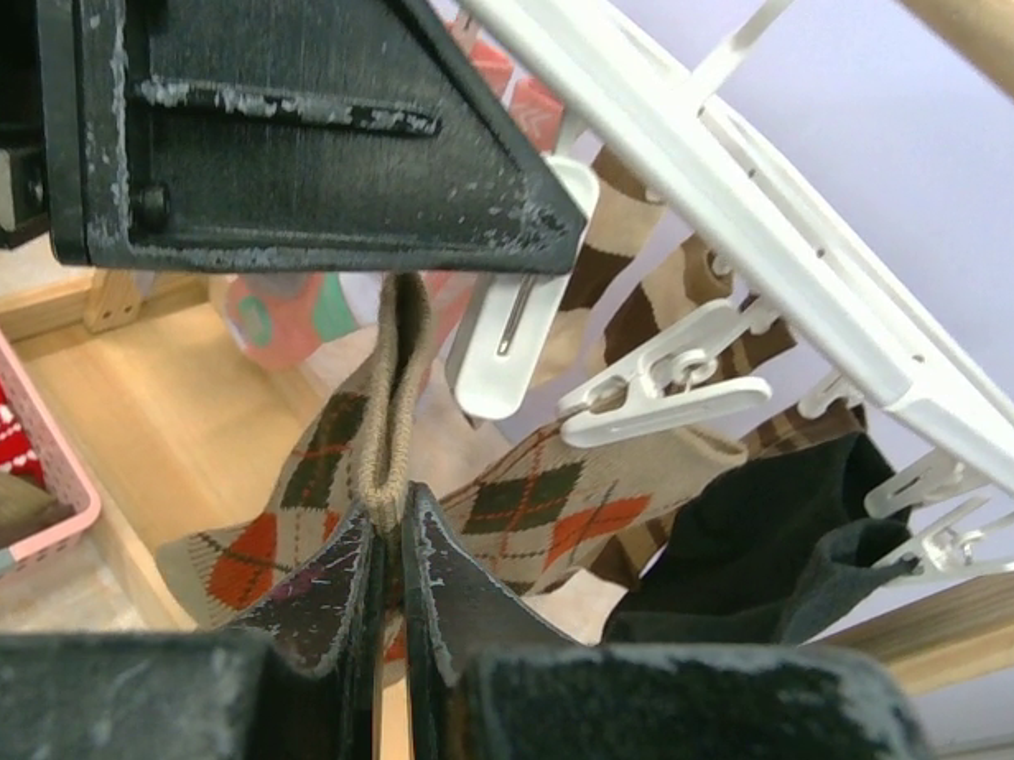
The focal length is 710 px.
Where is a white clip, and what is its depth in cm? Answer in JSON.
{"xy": [937, 546], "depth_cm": 26.7}
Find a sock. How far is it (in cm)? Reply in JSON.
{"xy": [762, 571], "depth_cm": 34.5}
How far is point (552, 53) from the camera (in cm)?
11.1
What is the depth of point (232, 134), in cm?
10.5
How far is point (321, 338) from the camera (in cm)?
65.5
